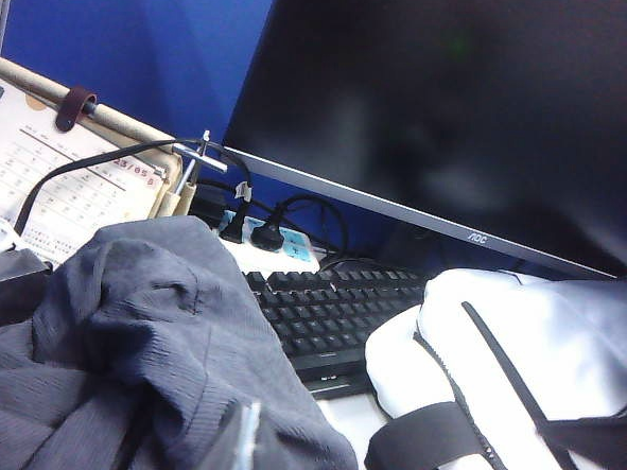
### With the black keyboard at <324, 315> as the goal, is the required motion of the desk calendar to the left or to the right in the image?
right

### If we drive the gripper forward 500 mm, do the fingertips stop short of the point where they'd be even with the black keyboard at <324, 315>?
no

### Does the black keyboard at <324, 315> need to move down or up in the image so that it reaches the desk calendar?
up

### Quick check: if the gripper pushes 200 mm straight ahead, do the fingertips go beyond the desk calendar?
no

